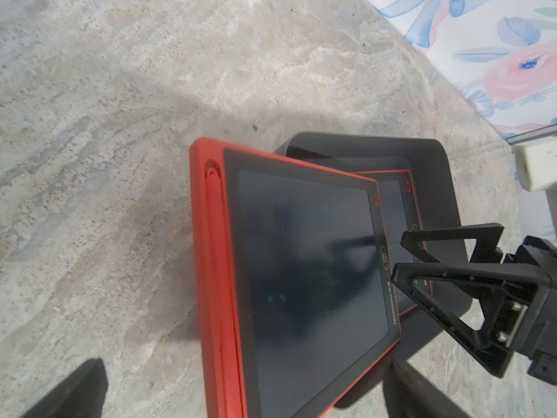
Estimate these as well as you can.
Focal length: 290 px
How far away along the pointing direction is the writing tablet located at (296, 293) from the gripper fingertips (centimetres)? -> 4.7 cm.
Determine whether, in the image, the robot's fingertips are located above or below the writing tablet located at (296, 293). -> Below.
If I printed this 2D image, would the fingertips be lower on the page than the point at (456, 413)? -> No.
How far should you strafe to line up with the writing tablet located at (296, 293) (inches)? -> 1.0 in to the right.
